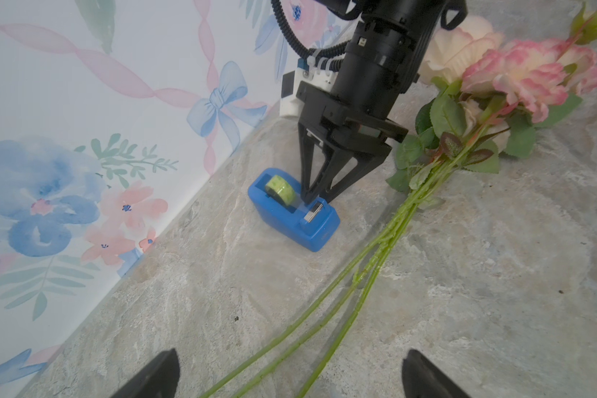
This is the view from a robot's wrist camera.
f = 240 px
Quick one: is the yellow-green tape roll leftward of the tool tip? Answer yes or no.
Yes
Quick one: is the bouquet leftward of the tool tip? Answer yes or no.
No
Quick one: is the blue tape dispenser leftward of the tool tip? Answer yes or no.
No
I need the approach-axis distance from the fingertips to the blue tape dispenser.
Roughly 17.3 centimetres.
